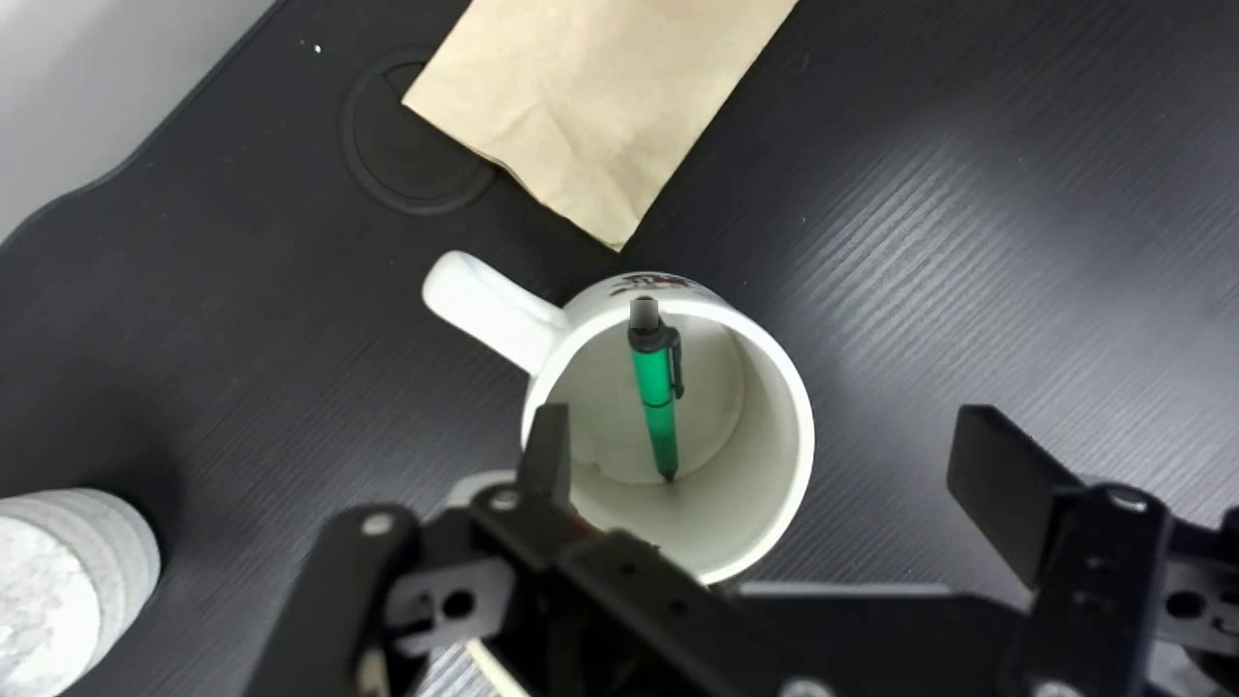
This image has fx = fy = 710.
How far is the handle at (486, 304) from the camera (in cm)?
23.2
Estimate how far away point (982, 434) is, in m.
0.146
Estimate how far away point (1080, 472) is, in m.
0.332
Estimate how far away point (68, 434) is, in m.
0.303
